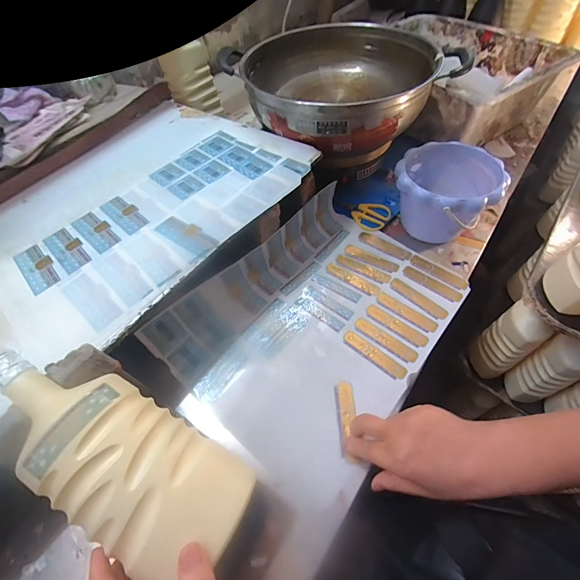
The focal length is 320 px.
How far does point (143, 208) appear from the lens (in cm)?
46.4

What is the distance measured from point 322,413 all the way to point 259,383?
0.09 m

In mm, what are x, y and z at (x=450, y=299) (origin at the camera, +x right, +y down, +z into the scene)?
(242, 15, 484)

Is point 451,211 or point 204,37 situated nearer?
point 451,211

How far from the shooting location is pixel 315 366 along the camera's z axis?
0.44 meters

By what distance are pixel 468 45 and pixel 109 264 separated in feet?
3.13

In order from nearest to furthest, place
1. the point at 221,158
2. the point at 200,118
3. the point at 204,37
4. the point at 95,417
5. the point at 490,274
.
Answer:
the point at 95,417 < the point at 221,158 < the point at 200,118 < the point at 204,37 < the point at 490,274

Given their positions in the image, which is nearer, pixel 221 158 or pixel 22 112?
pixel 221 158

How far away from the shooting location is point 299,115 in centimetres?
49.0

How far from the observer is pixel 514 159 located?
680mm

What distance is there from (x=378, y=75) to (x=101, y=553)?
0.80m

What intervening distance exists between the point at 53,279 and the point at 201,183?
235mm

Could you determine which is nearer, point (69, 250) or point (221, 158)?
point (69, 250)

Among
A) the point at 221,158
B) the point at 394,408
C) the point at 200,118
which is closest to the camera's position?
the point at 394,408

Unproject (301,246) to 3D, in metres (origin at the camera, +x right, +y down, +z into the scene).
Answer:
(0.019, -0.076, 0.560)

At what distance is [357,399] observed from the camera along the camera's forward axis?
1.338 ft

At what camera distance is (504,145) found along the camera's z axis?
0.71 m

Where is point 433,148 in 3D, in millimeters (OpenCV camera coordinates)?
(242, -240, 541)

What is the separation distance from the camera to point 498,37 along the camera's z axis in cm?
73.1

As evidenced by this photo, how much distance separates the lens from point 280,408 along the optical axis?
16.23 inches

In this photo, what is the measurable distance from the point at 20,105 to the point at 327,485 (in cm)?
86.4

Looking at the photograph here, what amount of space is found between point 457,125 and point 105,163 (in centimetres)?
65.3

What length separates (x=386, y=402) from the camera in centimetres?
40.1
